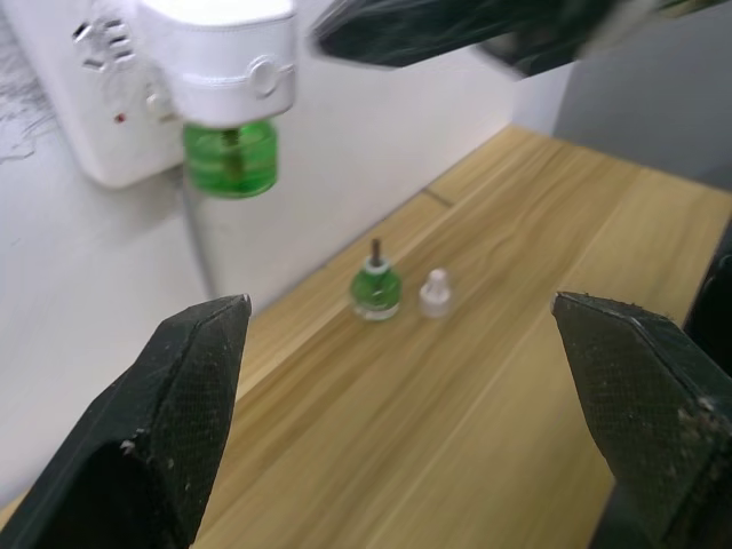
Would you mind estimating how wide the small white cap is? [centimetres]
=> 2.7 cm
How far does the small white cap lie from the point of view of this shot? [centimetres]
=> 38.4 cm
